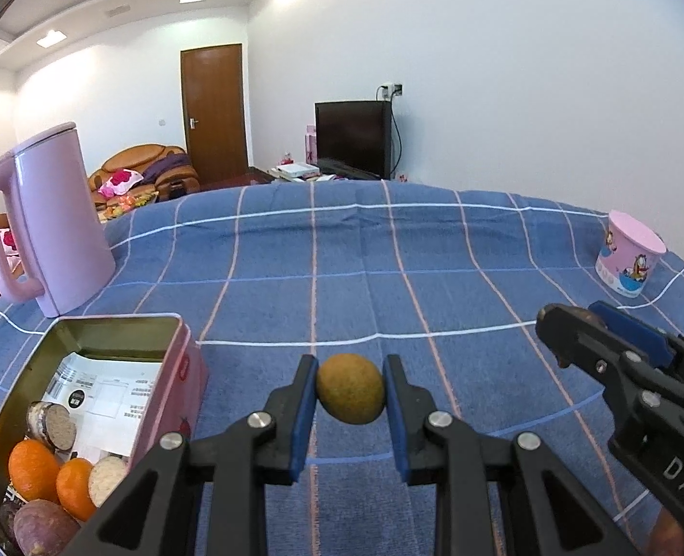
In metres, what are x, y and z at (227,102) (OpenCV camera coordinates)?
(-1.599, -2.437, 3.359)

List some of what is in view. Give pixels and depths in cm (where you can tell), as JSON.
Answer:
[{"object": "small yellow-brown fruit", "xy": [349, 388], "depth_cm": 9.9}, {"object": "blue checked cloth", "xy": [358, 272], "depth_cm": 29.2}, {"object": "purple sweet potato", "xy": [44, 534]}, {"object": "pink kettle", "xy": [51, 219]}, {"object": "tin", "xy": [116, 326], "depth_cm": 17.1}]

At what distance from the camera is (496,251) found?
31.9 centimetres

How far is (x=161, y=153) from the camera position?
9.353 feet

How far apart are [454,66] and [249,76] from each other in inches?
134.50

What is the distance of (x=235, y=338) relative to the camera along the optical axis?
0.709 feet

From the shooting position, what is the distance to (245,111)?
140.53 inches

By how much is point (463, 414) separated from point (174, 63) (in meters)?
4.471

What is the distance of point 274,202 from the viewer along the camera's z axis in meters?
0.334

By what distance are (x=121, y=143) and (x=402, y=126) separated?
3.544 metres

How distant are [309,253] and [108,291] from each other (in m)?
0.253

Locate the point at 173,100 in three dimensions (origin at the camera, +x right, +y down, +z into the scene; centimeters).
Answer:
(-222.4, -234.7, 291.1)

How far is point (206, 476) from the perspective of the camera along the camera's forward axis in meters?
0.062

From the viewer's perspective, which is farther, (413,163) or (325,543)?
(413,163)

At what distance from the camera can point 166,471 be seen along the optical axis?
5.1cm

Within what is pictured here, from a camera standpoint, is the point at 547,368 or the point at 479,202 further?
the point at 479,202

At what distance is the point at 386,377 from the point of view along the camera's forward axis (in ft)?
0.348

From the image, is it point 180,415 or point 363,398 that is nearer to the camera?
point 363,398
